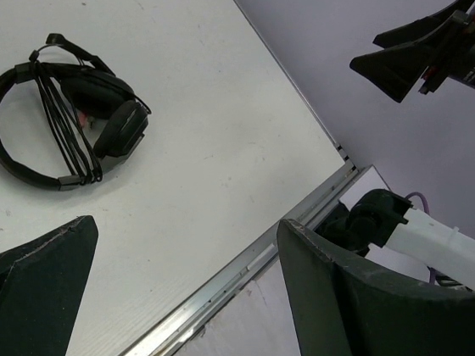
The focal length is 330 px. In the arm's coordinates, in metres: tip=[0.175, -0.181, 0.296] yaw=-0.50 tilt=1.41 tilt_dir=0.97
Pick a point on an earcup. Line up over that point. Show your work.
Earcup: pixel (125, 127)
Going straight down, the gripper lands at: (63, 307)
Error right in the picture ≈ 0.020 m
Error up in the picture ≈ 0.203 m
Picture right, in the arm's axes = (cos(yaw), sin(yaw)) = (cos(-0.50), sin(-0.50)) = (0.878, -0.479)
Picture up, in the arm's axes = (-sin(yaw), cos(yaw)) = (0.479, 0.878)
Move = error right × picture right + error up × picture up = 0.020 × (0.878, -0.479) + 0.203 × (0.479, 0.878) = (0.115, 0.169) m
New position = tip + move = (0.175, -0.181) + (0.115, 0.169) = (0.290, -0.012) m
Length of the move = √(0.115² + 0.169²) = 0.204 m
Lined up before moving (within 0.02 m)? 0.204 ≥ 0.02, so no
